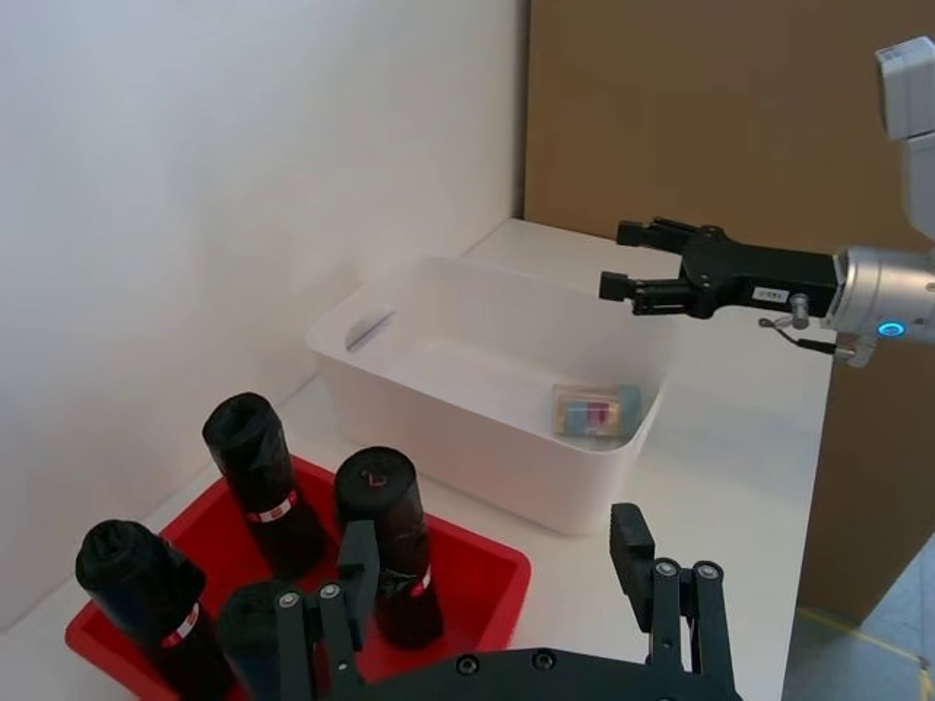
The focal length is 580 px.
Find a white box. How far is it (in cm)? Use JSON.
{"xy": [443, 358], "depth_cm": 65.9}
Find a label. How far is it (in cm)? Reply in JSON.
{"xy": [761, 292], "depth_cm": 37.8}
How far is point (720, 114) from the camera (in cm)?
73.1
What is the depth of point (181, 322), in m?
0.476
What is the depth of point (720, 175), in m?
0.766
